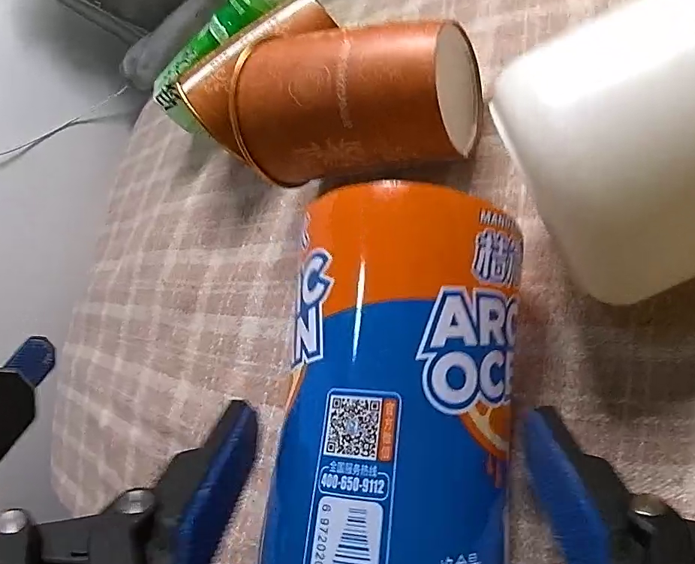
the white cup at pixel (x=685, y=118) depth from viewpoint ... 2.6 in.
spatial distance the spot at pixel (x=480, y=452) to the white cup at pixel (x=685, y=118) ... 3.2 in.
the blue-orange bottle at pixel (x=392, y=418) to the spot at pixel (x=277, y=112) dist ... 4.8 in.
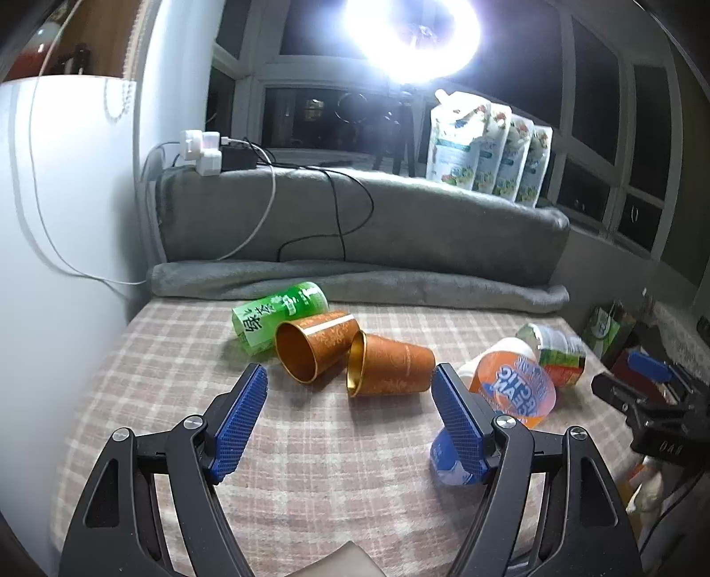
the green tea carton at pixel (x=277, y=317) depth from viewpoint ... 12.1 in.
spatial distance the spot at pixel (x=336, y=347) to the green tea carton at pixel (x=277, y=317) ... 3.1 in.
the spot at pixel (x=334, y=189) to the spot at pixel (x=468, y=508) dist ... 16.9 in.
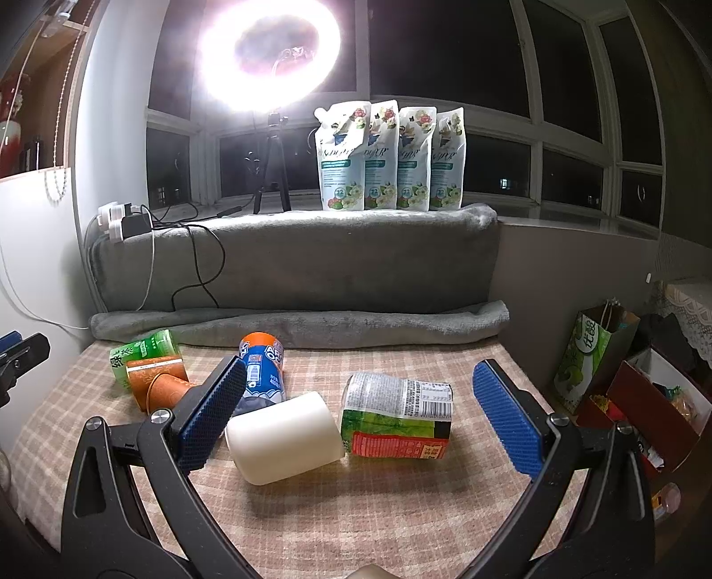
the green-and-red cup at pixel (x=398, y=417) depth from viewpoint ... 8.0 in.
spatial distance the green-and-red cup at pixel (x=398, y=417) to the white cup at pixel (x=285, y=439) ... 3.7 in.
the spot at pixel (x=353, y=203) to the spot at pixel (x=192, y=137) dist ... 36.8 in.
